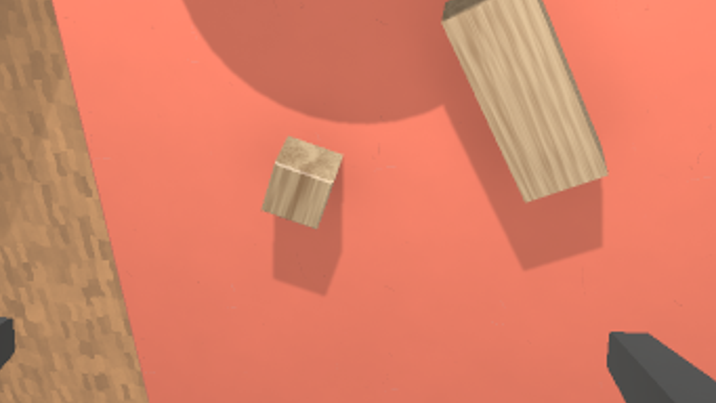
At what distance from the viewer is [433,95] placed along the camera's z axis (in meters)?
0.447

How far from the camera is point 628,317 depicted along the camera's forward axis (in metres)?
0.505

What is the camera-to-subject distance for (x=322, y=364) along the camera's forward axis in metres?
0.566

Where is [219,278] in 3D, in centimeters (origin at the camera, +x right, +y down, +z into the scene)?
(-9.2, 5.1, 53.9)

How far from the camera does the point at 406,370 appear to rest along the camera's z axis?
55.7cm

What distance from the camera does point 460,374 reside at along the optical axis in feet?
1.809

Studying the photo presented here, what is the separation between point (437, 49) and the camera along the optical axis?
1.418 ft

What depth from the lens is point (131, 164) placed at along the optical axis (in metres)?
0.503

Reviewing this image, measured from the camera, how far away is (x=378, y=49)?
43.8 centimetres
